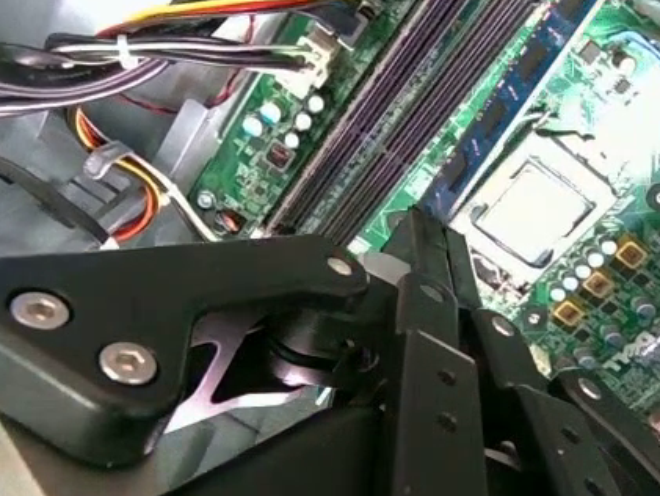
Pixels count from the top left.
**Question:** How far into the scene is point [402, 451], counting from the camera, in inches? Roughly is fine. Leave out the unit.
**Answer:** 3

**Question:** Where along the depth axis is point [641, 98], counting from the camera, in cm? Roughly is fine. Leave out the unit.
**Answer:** 23

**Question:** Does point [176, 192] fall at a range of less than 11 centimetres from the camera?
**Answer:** No.

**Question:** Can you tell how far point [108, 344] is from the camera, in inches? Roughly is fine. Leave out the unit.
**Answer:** 3

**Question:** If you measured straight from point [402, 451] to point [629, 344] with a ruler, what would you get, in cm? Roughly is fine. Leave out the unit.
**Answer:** 24

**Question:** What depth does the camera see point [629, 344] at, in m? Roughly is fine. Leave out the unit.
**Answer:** 0.27

